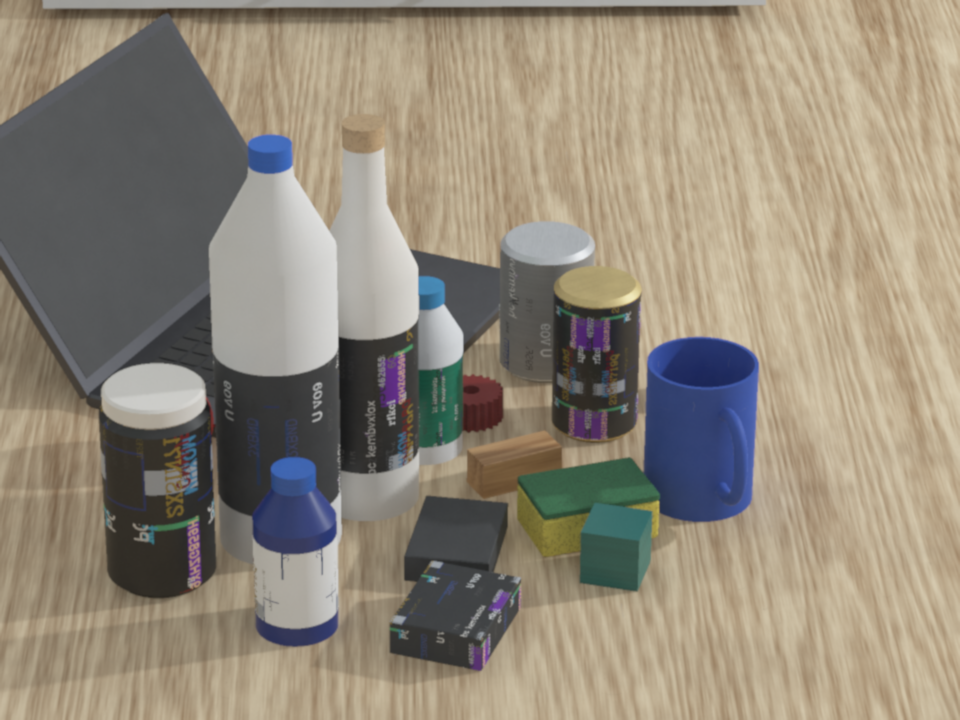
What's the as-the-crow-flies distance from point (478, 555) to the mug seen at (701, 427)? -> 0.19 meters
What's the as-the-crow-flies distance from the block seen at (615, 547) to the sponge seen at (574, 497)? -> 0.07 meters
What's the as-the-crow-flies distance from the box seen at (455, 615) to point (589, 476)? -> 0.20 meters
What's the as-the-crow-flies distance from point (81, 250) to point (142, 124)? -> 0.16 meters
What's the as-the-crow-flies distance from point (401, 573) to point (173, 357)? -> 0.35 meters
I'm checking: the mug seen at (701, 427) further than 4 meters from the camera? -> no
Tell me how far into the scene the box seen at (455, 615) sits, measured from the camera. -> 2.19 meters
